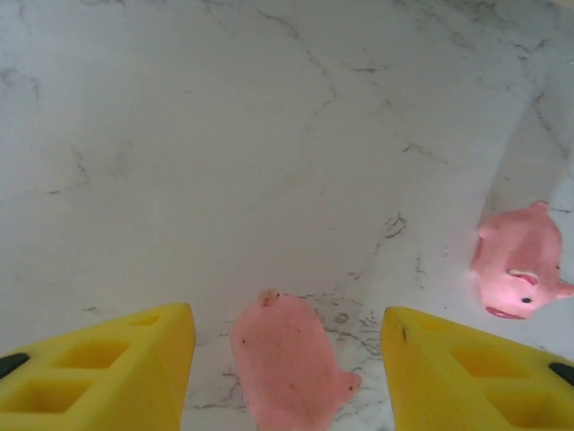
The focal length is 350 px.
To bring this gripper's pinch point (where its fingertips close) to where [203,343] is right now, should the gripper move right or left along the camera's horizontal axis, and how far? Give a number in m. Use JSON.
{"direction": "left", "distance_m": 0.028}

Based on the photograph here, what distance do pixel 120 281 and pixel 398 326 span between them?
8.4 cm

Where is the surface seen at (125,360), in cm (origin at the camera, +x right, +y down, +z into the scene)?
(-2.9, 2.7, 6.4)

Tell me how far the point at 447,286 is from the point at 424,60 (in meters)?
0.107

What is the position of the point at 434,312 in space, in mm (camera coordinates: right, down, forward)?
(62, 41, 147)

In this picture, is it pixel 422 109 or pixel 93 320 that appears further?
pixel 422 109

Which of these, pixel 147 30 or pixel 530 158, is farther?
pixel 530 158

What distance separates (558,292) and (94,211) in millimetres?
174

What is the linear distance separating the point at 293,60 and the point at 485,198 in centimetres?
11.0

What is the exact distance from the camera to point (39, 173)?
0.109 m

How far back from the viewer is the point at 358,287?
0.137 m

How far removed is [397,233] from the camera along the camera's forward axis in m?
0.147

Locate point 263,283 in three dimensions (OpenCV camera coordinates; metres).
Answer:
(-0.008, 0.025, 0.125)

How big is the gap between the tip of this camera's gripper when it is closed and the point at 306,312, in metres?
0.013

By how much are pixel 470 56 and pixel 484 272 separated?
112mm

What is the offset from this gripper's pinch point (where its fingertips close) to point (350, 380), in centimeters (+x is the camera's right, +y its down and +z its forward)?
(1.8, 1.9, 0.8)

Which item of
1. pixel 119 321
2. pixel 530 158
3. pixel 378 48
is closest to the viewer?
pixel 119 321

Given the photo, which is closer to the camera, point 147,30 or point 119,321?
point 119,321

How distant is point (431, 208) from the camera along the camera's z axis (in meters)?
0.155

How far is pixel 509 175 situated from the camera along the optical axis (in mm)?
175

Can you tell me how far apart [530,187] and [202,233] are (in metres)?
0.165

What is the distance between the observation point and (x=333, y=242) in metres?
0.137

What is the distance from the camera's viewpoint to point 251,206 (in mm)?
129

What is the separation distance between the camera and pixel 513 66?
0.189 meters

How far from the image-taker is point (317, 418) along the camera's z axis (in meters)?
0.100

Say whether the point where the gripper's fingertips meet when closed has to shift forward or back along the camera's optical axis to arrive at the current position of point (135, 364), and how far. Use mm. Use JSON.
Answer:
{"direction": "back", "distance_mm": 33}

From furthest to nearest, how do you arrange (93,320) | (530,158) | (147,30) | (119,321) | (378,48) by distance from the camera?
(530,158) → (378,48) → (147,30) → (93,320) → (119,321)
